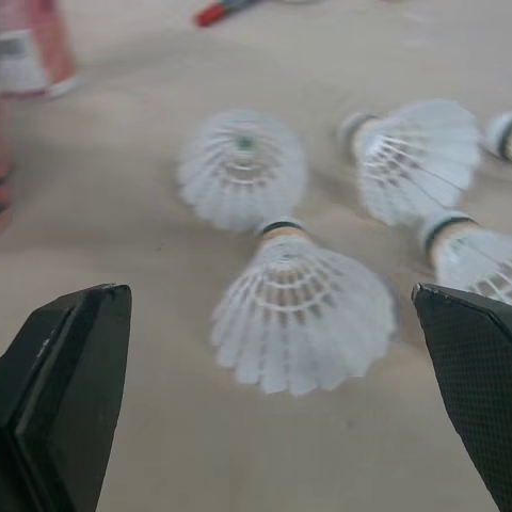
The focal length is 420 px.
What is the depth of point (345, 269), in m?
0.192
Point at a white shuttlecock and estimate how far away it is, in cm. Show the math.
Location: (242, 176)
Edge pixels: (193, 138), (295, 206)
Span in pixels = √((295 − 193)² + (206 − 138)²) = 123 px
Physical span ≈ 6.9 cm
Depth = focal length × physical span ÷ span in pixels = 420 × 6.9 ÷ 123 = 23.6 cm
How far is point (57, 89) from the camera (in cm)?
32.7
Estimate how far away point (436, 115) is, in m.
0.221
